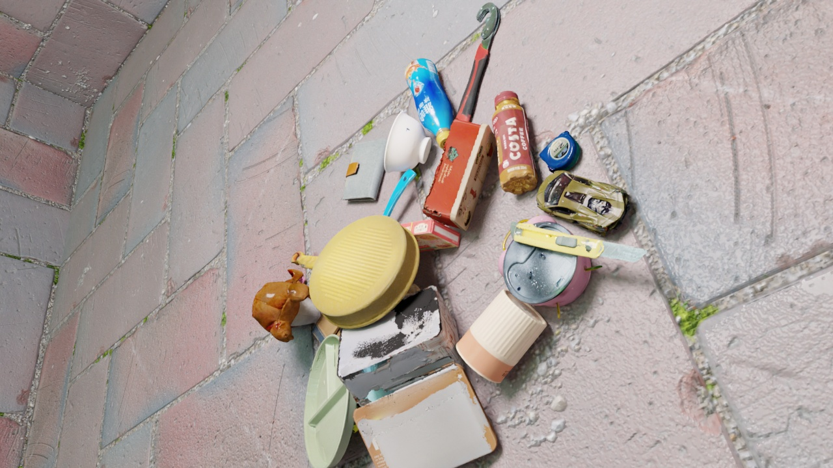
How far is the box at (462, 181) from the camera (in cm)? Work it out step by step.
Endpoints: (482, 123), (447, 225)
Real size ≈ 17.7 cm
Apparent size = sqrt((482 - 447)^2 + (225 - 123)^2) = 108 px
Focal length ≈ 600 px
Depth = focal length * real size / apparent size = 600 * 17.7 / 108 = 98.3 cm
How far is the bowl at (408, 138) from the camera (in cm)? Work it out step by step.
Endpoints: (402, 111), (402, 172)
Real size ≈ 11.3 cm
Apparent size = 172 - 111 = 61 px
Depth = focal length * real size / apparent size = 600 * 11.3 / 61 = 111.1 cm
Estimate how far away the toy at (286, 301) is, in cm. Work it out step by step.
Endpoints: (252, 316), (304, 277)
Real size ≈ 12.8 cm
Apparent size = sqrt((304 - 252)^2 + (316 - 277)^2) = 65 px
Depth = focal length * real size / apparent size = 600 * 12.8 / 65 = 118.2 cm
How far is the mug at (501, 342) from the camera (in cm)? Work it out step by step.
Endpoints: (528, 304), (473, 370)
Real size ≈ 12.3 cm
Apparent size = sqrt((528 - 473)^2 + (370 - 304)^2) = 86 px
Depth = focal length * real size / apparent size = 600 * 12.3 / 86 = 85.8 cm
